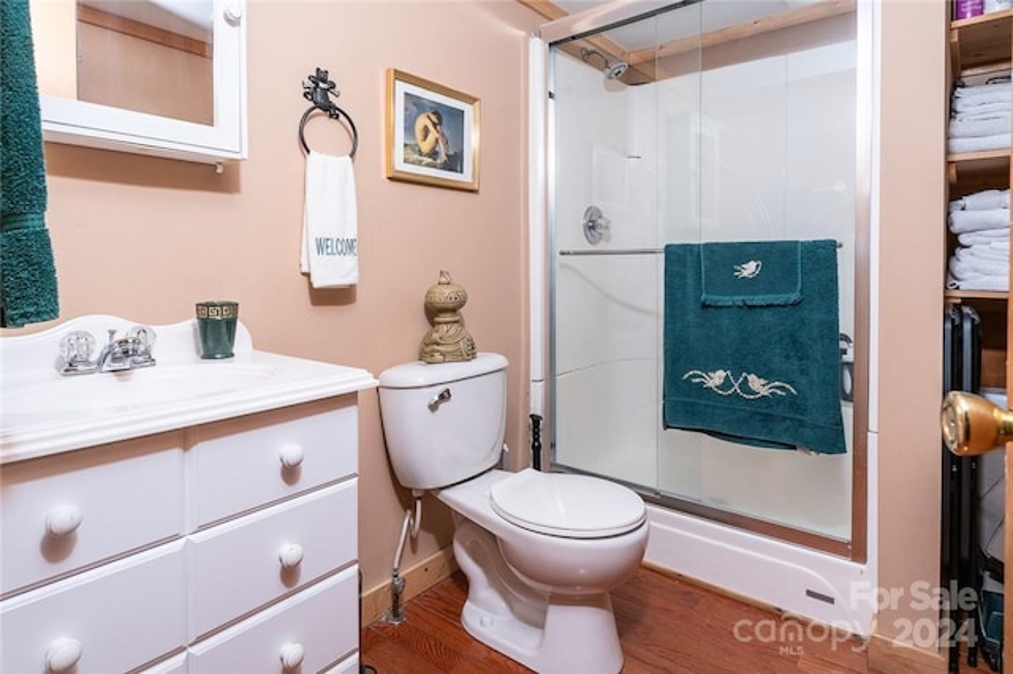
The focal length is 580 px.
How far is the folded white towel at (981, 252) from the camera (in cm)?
145.7
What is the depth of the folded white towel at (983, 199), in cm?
148.4
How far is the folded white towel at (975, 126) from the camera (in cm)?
144.7
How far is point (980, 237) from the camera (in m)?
1.47
